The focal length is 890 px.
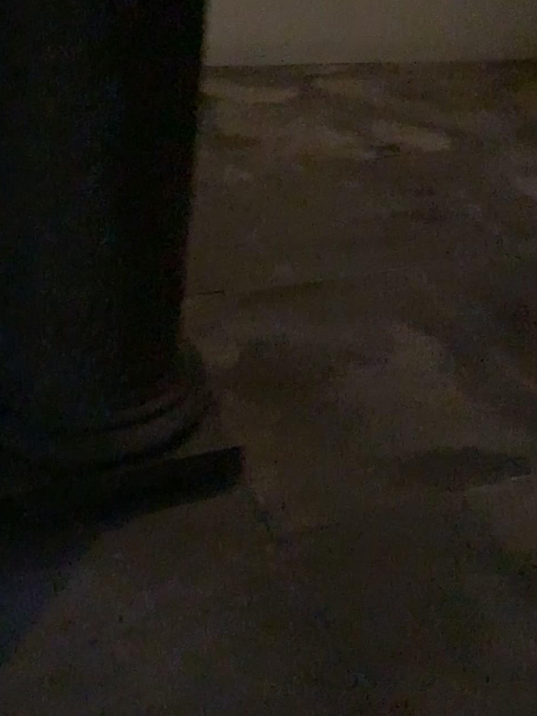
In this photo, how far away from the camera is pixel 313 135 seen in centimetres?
399

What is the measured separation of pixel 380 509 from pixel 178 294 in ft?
2.25

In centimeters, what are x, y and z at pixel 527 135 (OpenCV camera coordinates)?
(128, -110, 435)

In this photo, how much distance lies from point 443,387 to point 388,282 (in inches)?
22.6

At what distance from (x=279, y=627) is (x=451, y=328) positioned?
4.25ft

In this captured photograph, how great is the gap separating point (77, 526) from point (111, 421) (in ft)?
0.78

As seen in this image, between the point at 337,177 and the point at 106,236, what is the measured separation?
2.09 meters

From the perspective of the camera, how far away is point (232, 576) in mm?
1882

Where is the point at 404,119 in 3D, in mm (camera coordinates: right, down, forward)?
(676, -1182, 4339)

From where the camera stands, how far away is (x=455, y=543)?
203cm

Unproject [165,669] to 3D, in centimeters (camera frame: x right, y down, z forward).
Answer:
(-19, 57, 168)

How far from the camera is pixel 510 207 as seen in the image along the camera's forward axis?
3.63m

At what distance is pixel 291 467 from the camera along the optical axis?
2.15 m

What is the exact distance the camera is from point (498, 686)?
5.68 feet

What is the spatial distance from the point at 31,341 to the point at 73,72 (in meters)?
0.59

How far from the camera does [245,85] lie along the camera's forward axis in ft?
14.7

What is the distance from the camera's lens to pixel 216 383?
2398 millimetres

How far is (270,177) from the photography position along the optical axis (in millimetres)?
3551
